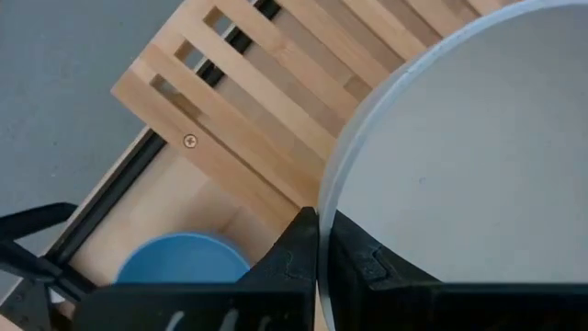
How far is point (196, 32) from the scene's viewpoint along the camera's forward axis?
0.176 meters

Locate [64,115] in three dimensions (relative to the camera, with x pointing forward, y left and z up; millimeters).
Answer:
(1134, 892, 204)

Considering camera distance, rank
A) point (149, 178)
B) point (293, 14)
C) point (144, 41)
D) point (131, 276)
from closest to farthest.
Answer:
point (293, 14), point (131, 276), point (149, 178), point (144, 41)

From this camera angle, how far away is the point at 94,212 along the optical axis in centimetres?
33.8

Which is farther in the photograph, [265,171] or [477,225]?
[265,171]

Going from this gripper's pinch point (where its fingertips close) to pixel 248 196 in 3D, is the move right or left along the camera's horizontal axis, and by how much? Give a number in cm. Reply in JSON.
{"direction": "left", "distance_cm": 4.0}

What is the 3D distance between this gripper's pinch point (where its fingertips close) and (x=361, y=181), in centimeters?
2.1

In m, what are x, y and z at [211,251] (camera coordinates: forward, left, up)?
(0.348, 0.099, -0.097)

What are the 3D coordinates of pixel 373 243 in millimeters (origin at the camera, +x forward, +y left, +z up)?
(74, -19, -18)

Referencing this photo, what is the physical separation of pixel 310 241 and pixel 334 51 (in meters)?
0.140

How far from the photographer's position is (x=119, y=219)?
0.354m

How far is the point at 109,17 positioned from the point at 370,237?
1.387 m

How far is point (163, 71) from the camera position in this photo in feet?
0.584

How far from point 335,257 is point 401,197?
0.182ft

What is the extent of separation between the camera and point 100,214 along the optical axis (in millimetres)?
342

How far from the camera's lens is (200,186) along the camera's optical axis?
35.3 centimetres

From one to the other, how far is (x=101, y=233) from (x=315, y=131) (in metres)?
0.316

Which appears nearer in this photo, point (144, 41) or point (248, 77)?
point (248, 77)

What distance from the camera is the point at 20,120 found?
1.133m

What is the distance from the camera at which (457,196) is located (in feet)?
0.430

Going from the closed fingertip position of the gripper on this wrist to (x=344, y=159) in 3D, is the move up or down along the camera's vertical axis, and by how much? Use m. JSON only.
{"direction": "up", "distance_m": 0.022}

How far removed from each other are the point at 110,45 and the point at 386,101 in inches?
52.74

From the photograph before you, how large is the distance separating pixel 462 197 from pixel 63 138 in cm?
140.8

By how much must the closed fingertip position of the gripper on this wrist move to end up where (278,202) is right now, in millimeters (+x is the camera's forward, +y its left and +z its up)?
(80, 21, -3)

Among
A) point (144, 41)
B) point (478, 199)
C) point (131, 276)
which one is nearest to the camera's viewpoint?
point (478, 199)

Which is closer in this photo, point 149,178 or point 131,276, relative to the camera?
point 131,276

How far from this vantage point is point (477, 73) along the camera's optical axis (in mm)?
107
